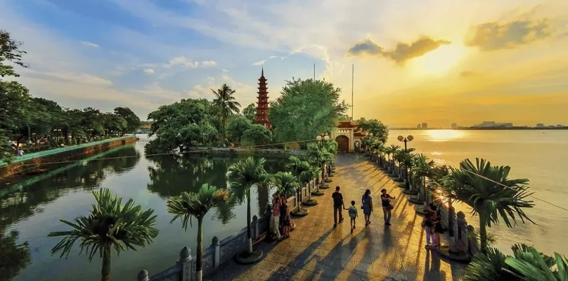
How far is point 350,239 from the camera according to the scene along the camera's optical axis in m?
9.71

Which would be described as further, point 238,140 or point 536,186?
point 238,140

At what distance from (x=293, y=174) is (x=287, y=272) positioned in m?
8.03

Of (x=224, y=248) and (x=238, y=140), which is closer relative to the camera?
(x=224, y=248)

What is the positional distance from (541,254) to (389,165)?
883 inches

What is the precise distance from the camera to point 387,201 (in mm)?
11055

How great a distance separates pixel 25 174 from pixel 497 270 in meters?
46.2

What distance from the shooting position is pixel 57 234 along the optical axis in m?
5.04

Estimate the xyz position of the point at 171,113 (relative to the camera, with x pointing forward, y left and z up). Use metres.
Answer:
(57.38, 26.32, 6.23)

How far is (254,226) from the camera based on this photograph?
9.55 meters

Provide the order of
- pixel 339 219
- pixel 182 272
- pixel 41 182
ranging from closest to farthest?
pixel 182 272, pixel 339 219, pixel 41 182

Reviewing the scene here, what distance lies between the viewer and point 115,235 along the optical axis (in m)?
5.10

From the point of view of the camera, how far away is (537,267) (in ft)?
11.3

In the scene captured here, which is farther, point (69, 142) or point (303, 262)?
point (69, 142)

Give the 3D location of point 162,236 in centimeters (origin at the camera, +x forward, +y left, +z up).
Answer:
(1402, 692, -548)

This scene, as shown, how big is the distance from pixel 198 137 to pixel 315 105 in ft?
94.2

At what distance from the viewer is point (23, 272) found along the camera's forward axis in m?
10.6

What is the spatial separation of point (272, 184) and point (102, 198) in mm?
6684

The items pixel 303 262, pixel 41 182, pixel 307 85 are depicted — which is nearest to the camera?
pixel 303 262

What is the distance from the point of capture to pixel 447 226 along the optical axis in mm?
10078

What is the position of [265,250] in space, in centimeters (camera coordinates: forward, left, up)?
(898, 66, -403)

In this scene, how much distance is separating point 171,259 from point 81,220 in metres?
7.86

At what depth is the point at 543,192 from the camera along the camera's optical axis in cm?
2689
